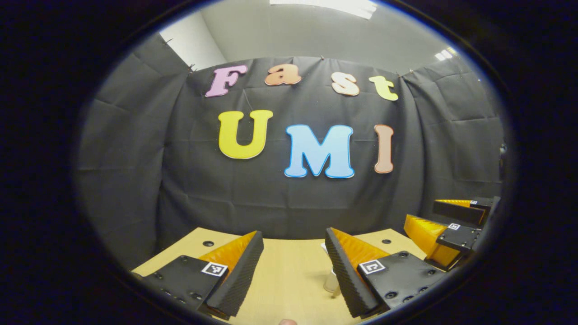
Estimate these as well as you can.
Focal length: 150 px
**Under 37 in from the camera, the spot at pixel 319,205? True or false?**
true

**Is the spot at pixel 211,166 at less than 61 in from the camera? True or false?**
true

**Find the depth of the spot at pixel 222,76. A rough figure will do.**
25 in

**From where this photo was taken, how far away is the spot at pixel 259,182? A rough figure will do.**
26 in

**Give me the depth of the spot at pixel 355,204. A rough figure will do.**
26 in

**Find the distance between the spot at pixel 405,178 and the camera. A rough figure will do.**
24 in

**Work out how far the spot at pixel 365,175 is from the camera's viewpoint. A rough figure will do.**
26 in

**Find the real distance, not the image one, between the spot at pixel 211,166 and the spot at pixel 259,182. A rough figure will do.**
11 in

